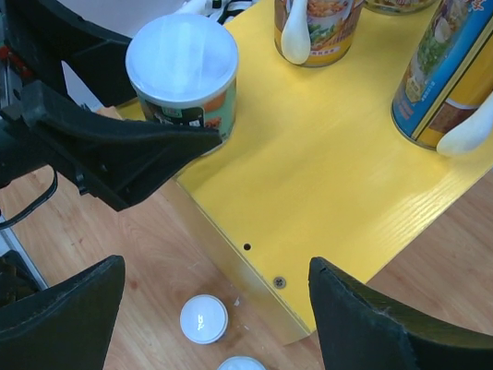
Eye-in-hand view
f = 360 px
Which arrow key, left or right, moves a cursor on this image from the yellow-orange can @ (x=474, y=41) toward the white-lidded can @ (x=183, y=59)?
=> left
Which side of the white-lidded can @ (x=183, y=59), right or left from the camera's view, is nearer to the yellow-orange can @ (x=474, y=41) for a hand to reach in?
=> right
